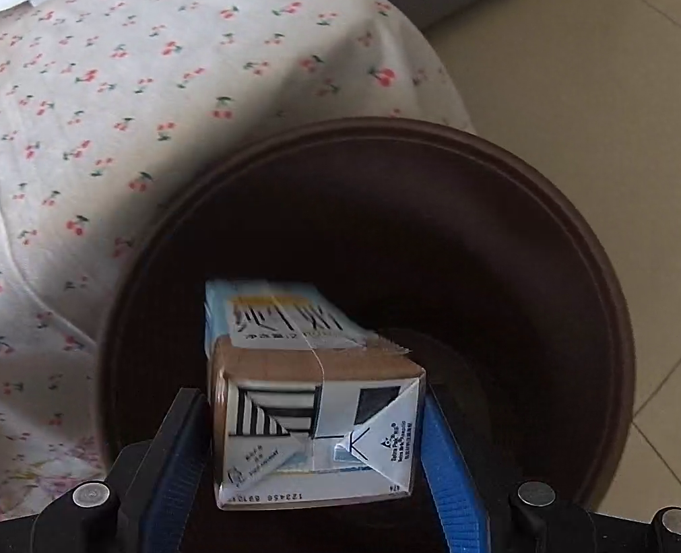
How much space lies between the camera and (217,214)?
0.268 meters

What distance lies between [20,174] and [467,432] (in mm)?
293

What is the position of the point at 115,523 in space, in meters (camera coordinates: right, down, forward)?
(-0.038, 0.043, 0.068)

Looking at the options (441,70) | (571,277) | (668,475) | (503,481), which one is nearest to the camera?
(503,481)

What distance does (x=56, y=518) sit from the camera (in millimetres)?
62

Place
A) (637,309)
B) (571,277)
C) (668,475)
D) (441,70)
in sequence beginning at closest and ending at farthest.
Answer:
(571,277) < (441,70) < (668,475) < (637,309)

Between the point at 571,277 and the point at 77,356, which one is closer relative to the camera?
the point at 571,277

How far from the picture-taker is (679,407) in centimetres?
39.5

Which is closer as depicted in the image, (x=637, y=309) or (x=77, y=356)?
(x=77, y=356)

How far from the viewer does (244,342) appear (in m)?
0.109

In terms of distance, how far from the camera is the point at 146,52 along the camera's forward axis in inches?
11.20

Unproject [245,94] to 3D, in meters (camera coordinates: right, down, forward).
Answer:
(-0.051, -0.099, 0.247)

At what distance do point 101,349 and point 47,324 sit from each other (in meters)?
0.044

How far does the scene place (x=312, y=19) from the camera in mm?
268

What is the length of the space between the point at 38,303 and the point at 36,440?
0.416 feet

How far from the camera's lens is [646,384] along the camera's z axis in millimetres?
412

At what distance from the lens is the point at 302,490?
0.328ft

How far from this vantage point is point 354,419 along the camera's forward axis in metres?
0.100

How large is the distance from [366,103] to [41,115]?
224mm

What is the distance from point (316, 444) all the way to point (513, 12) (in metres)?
0.741

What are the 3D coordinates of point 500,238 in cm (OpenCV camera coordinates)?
(9.5, -2.2, 27.7)

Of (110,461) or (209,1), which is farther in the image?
(209,1)

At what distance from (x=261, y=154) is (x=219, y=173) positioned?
2.6 cm
